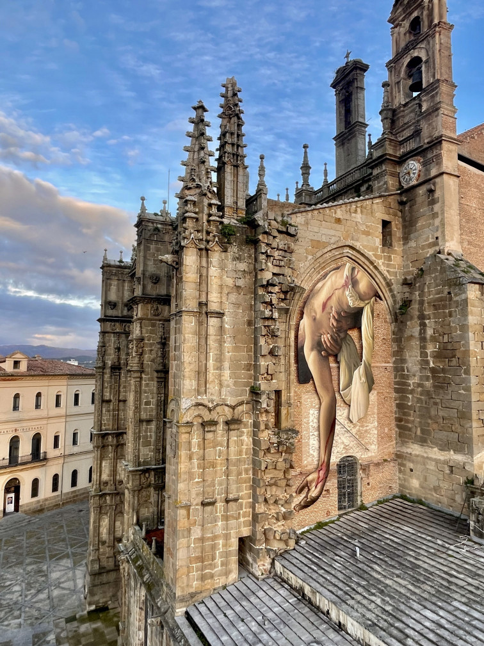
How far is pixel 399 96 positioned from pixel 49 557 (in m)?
30.7

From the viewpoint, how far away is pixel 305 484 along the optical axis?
13.1 meters

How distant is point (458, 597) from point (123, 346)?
18.5 metres

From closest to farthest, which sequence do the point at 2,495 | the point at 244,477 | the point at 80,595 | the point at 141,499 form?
the point at 244,477 < the point at 141,499 < the point at 80,595 < the point at 2,495

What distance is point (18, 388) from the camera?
107ft

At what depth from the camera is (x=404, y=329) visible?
15109 mm

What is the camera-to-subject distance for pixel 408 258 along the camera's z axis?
15406 millimetres

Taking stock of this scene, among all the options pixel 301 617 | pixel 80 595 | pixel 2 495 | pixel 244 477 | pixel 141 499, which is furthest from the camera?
pixel 2 495

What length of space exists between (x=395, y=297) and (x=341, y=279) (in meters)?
2.51

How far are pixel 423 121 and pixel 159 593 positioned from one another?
1785 cm

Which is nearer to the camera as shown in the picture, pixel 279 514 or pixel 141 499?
pixel 279 514

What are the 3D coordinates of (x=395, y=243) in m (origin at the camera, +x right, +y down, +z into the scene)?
(5.79, -3.00, 15.55)

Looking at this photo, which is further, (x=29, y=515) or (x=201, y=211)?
(x=29, y=515)

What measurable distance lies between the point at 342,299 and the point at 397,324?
107 inches

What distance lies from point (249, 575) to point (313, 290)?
8.78 meters

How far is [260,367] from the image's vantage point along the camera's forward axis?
11852mm

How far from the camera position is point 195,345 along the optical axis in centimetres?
1136

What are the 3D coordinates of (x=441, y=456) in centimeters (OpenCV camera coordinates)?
(652, 436, 1347)

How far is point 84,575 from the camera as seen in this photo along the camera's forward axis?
74.2 feet

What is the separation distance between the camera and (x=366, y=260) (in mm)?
14930

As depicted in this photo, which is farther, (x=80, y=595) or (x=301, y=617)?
(x=80, y=595)

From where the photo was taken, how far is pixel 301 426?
43.0ft

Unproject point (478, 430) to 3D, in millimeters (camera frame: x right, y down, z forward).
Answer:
(7212, 3279, 12555)
